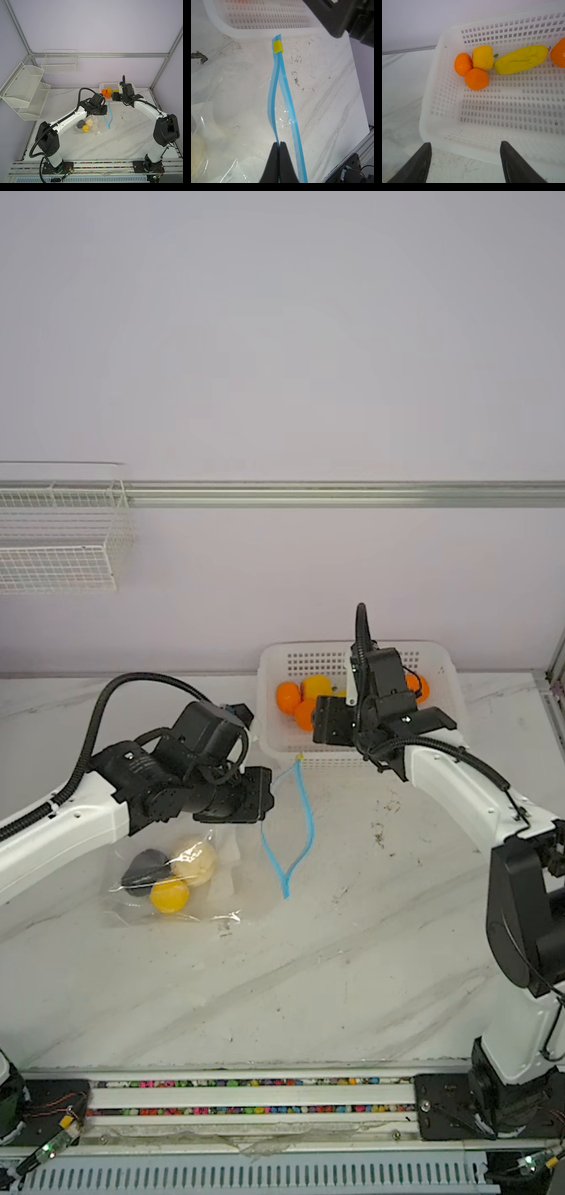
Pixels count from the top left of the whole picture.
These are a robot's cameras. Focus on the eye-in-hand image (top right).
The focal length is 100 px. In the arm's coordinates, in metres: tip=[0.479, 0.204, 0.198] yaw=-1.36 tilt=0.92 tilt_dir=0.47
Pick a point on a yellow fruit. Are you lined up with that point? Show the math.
Yellow fruit: at (482, 57)
Where the gripper would land if lowered straight down: (481, 142)
Gap right in the image ≈ 0.014 m
Gap up in the image ≈ 0.172 m
Image right, in the arm's axes = (cos(yaw), sin(yaw)) = (cos(-1.36), sin(-1.36)) = (0.209, -0.978)
Image up, in the arm's axes = (-sin(yaw), cos(yaw)) = (0.978, 0.209)
Move = gap right × image right + gap up × image up = 0.014 × (0.209, -0.978) + 0.172 × (0.978, 0.209) = (0.171, 0.022) m
Goal = tip + move = (0.479, 0.204) + (0.171, 0.022) = (0.650, 0.226) m
Distance to move = √(0.171² + 0.022²) = 0.172 m
Lined up (within 0.02 m)? 0.172 ≥ 0.02, so no
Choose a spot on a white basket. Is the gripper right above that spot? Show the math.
White basket: at (429, 98)
Where the gripper would land if lowered straight down: (481, 142)
Gap right in the image ≈ -0.098 m
Gap up in the image ≈ 0.077 m
Image right, in the arm's axes = (cos(yaw), sin(yaw)) = (cos(-1.36), sin(-1.36)) = (0.209, -0.978)
Image up, in the arm's axes = (-sin(yaw), cos(yaw)) = (0.978, 0.209)
Move = gap right × image right + gap up × image up = -0.098 × (0.209, -0.978) + 0.077 × (0.978, 0.209) = (0.055, 0.112) m
Goal = tip + move = (0.479, 0.204) + (0.055, 0.112) = (0.534, 0.316) m
Distance to move = √(0.055² + 0.112²) = 0.125 m
Lined up (within 0.02 m)? 0.125 ≥ 0.02, so no
